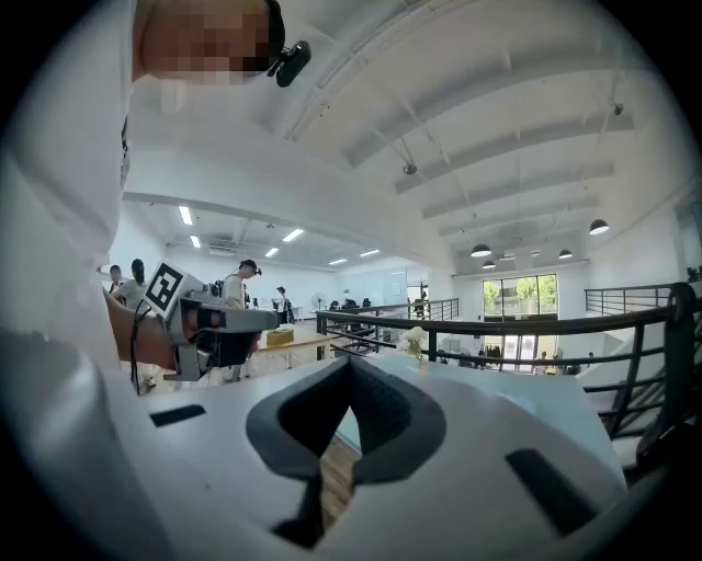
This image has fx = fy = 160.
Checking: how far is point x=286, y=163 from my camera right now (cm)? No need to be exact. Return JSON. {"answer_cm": 201}
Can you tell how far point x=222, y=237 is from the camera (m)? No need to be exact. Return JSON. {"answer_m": 5.25}
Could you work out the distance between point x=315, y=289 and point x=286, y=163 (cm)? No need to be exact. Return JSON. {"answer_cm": 531}
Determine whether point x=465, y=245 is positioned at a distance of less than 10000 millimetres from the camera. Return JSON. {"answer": true}
